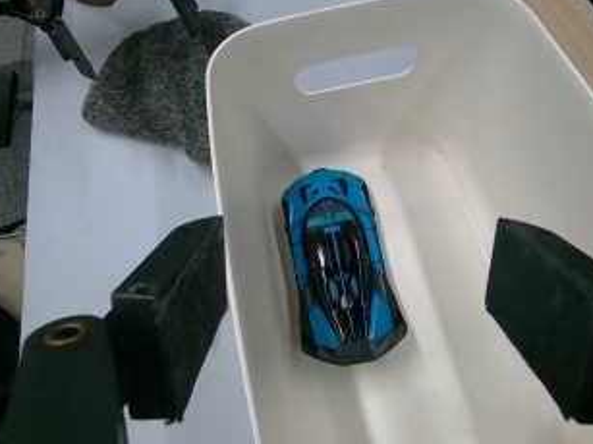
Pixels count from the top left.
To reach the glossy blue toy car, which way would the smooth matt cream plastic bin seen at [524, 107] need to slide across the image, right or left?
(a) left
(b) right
(a) left
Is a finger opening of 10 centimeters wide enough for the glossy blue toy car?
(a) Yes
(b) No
(a) Yes
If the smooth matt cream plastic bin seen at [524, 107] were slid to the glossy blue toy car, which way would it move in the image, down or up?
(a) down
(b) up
(a) down
